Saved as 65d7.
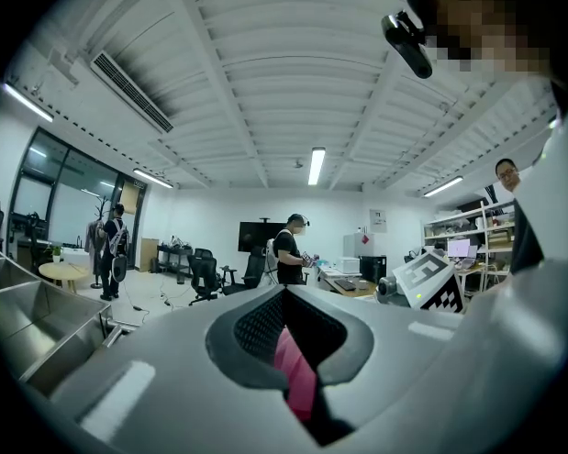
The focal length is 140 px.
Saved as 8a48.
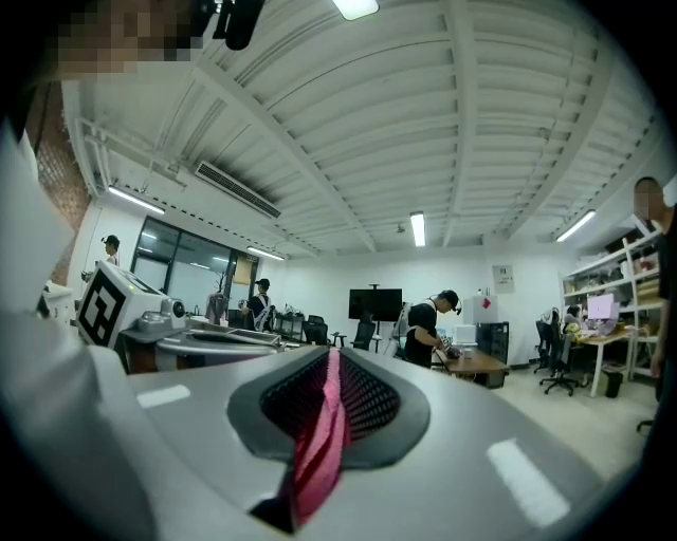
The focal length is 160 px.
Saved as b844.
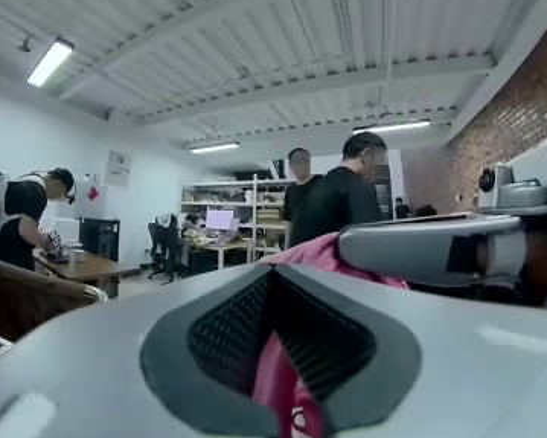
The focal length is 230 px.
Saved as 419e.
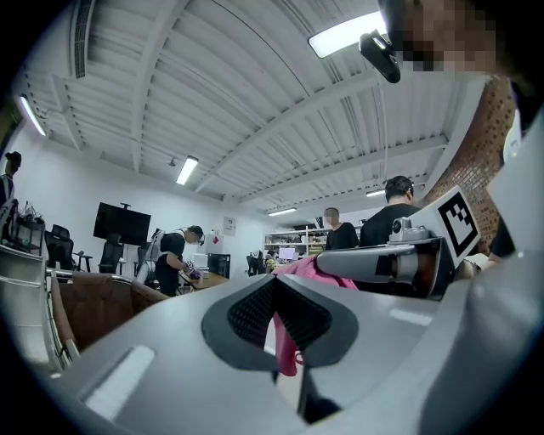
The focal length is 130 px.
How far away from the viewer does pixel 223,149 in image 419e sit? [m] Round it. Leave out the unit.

2.2

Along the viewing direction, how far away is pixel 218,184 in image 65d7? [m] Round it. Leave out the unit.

3.4

